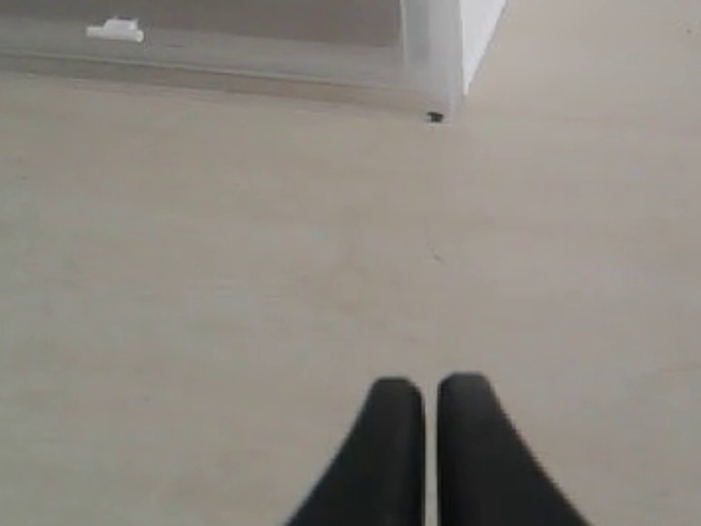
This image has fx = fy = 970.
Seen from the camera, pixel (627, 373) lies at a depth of 13 inches.
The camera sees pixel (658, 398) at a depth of 13 inches.
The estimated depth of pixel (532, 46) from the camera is 20 inches.
